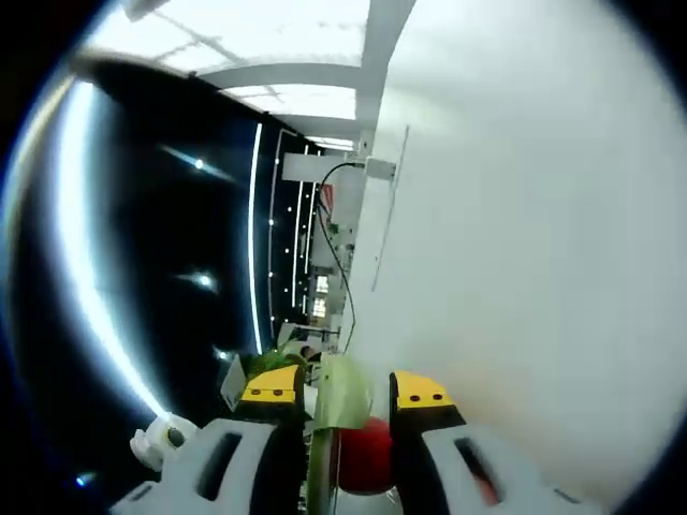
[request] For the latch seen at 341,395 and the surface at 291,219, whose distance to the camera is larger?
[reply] The surface at 291,219
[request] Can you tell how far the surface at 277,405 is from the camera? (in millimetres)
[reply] Roughly 68 mm
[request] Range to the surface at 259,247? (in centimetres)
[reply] Roughly 463.9 cm
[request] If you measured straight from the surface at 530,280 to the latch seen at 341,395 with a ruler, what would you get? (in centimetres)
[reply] Roughly 10.0 cm
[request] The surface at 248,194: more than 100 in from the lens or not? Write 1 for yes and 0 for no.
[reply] 1
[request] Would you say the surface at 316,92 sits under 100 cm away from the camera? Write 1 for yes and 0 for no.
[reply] 0
